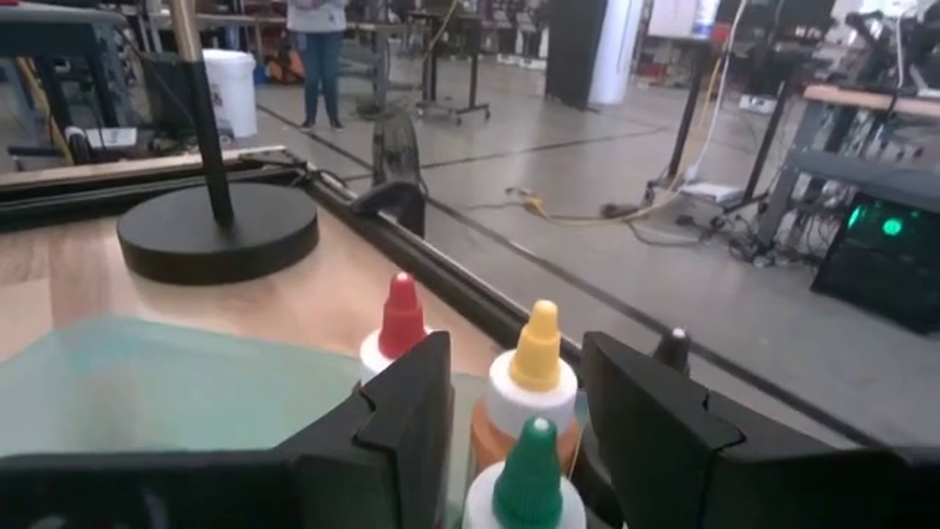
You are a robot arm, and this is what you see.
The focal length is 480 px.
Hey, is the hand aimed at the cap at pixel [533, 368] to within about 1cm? Nope
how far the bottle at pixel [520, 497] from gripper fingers 3.1cm
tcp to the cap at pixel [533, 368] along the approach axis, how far 2.3cm
